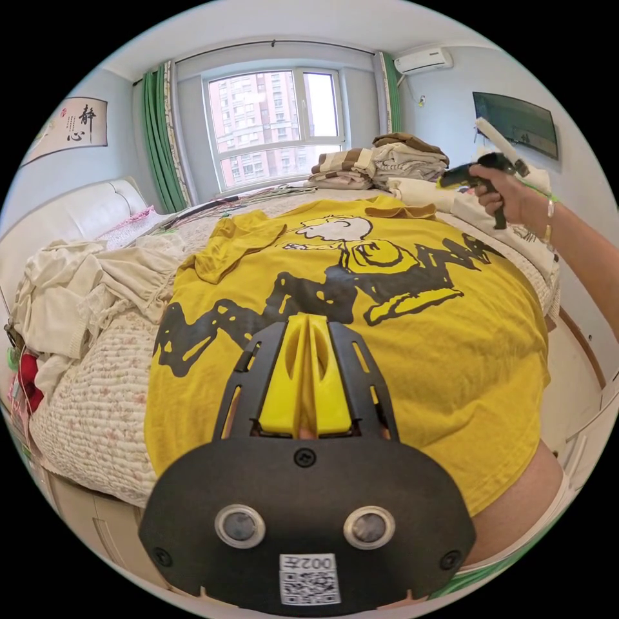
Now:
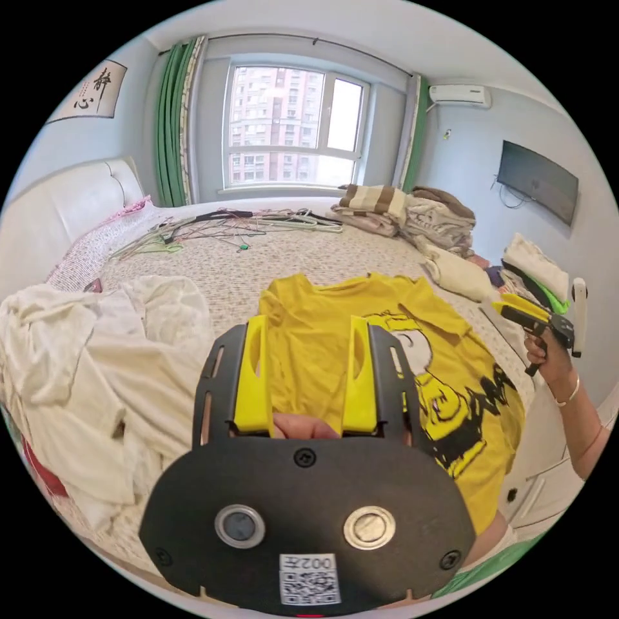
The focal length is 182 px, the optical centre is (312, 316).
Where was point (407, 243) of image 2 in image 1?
[381, 191]
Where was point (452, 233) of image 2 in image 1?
[421, 169]
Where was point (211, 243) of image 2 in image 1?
[200, 220]
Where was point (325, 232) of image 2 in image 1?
[299, 195]
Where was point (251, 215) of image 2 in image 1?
[237, 198]
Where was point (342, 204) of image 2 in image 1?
[314, 172]
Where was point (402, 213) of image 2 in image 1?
[370, 165]
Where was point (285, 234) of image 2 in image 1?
[262, 202]
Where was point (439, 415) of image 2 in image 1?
[370, 260]
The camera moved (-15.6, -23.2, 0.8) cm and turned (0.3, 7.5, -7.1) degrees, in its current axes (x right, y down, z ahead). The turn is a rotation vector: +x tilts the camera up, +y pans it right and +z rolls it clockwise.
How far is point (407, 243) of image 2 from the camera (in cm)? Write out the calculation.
Match in image 1: (381, 191)
Lens distortion: too large to triangulate
Estimated depth ~ 82.3 cm
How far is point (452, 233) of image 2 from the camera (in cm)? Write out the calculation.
Match in image 1: (421, 169)
Lens distortion: too large to triangulate
Estimated depth ~ 66.3 cm
